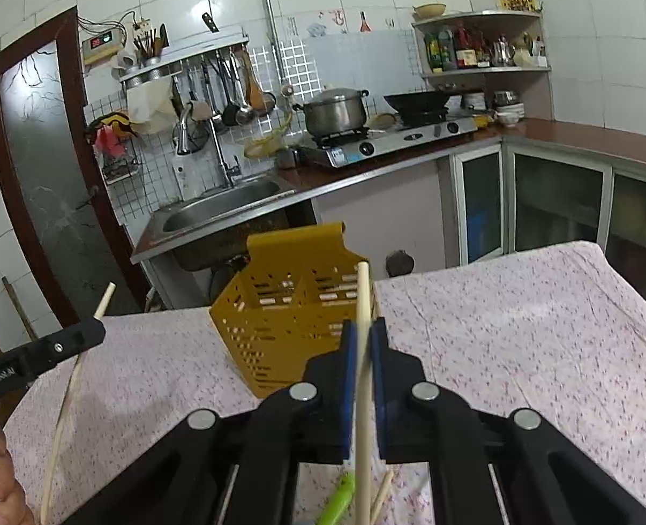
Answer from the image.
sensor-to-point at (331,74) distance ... 145.3 cm
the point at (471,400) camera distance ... 28.1 cm
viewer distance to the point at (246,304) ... 37.4 cm
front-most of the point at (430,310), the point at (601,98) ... The point at (430,310)
